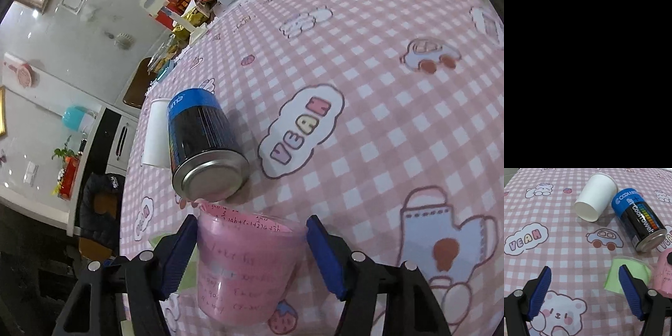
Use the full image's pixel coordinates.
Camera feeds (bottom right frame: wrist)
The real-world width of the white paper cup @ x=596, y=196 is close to 5.8 centimeters.
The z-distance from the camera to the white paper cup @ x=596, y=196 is 22.2 centimeters.
